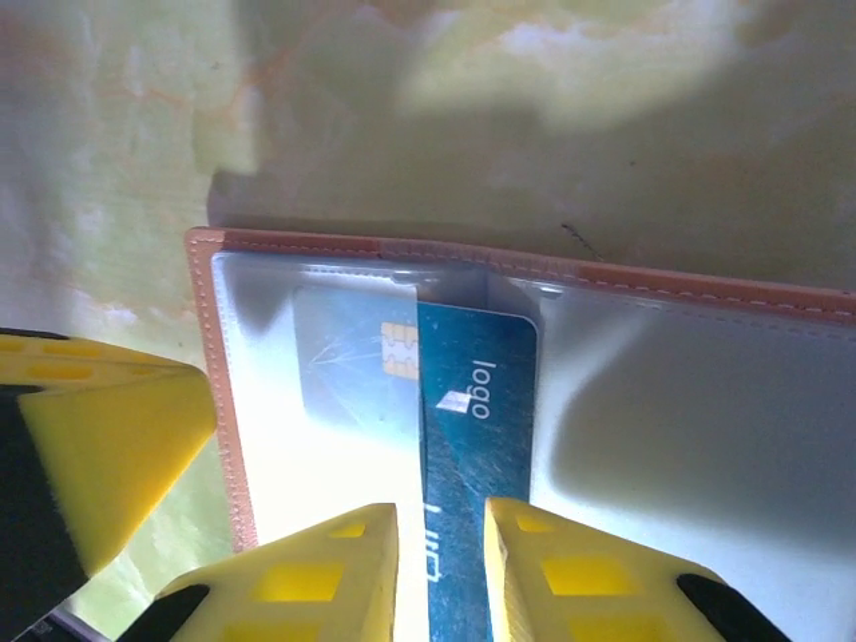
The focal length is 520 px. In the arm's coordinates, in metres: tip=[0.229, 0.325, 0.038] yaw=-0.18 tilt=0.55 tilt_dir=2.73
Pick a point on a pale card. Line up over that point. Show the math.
Pale card: pixel (341, 363)
Where the gripper would land: (469, 492)
Gap right in the image: about -0.028 m
Gap up in the image: about 0.022 m
Image right, in the arm's axes = (cos(yaw), sin(yaw)) = (cos(-0.18), sin(-0.18)) = (0.984, -0.179)
Image up, in the arm's axes = (-sin(yaw), cos(yaw)) = (0.179, 0.984)
Move = gap right * image right + gap up * image up = -0.028 * (0.984, -0.179) + 0.022 * (0.179, 0.984) = (-0.024, 0.027) m
New position = tip + move = (0.229, 0.325) + (-0.024, 0.027) = (0.205, 0.352) m
Distance to move = sqrt((-0.024)^2 + 0.027^2) = 0.036 m
Lined up before moving (within 0.02 m)? 0.036 >= 0.02, so no
